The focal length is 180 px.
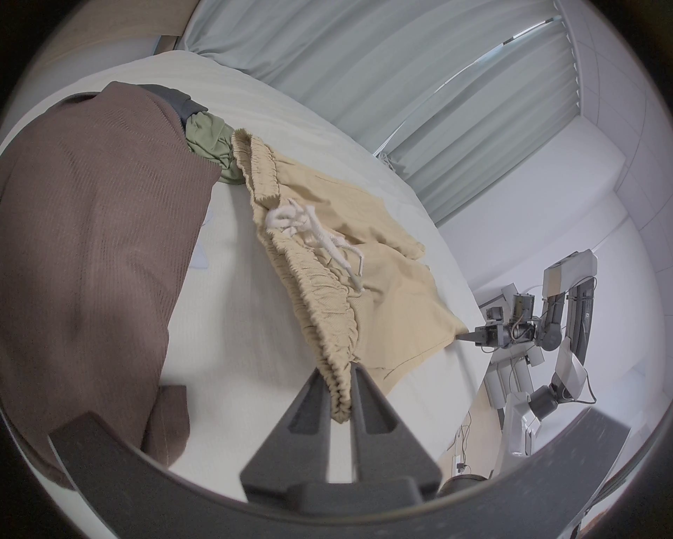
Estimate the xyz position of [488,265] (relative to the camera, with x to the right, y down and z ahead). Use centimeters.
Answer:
(169.6, -4.5, 167.0)

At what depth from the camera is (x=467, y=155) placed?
127.3cm

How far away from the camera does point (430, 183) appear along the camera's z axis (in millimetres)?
1558

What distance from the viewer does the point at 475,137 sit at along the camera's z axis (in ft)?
3.584

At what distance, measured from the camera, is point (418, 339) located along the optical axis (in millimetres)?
275

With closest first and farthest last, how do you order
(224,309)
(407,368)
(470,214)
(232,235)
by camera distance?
(224,309), (232,235), (407,368), (470,214)

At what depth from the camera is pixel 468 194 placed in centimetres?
165.2

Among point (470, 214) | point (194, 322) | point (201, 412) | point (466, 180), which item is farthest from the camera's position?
point (470, 214)

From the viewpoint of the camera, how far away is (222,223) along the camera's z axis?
0.176 metres

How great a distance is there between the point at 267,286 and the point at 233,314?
46mm

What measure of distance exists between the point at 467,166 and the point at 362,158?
1275 millimetres

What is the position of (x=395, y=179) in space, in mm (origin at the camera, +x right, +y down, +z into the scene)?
(428, -652, 1193)

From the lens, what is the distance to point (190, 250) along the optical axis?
12.1 centimetres

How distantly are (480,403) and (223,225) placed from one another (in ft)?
8.537

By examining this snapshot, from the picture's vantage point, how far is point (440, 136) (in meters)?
1.092

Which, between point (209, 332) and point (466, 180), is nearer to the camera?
point (209, 332)

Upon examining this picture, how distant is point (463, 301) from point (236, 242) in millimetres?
836

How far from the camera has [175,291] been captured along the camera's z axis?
105mm

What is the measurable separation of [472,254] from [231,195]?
7.536 feet

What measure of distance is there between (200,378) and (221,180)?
0.720 ft

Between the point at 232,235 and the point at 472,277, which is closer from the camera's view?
the point at 232,235

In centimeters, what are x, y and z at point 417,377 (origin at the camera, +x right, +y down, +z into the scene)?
(13.1, 17.3, 25.1)

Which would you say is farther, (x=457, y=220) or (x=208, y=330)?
(x=457, y=220)
